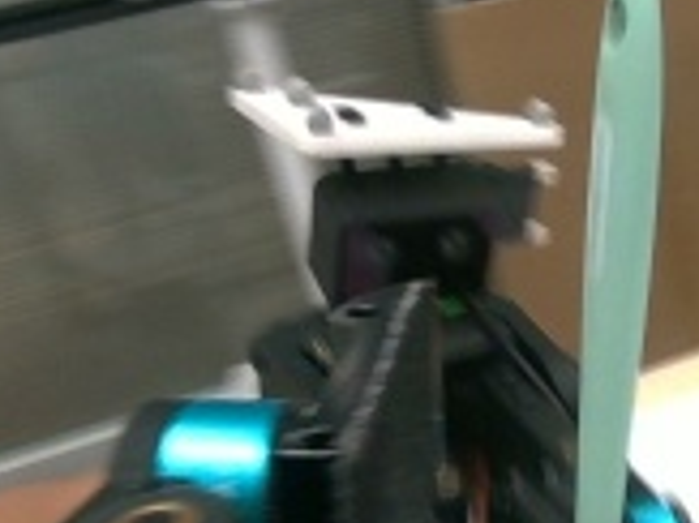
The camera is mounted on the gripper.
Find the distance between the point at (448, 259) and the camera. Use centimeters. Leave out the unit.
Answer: 23.7
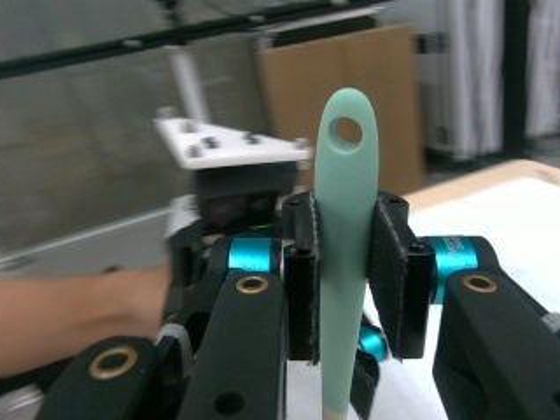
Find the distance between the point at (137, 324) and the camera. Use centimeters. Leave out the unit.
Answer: 31.0
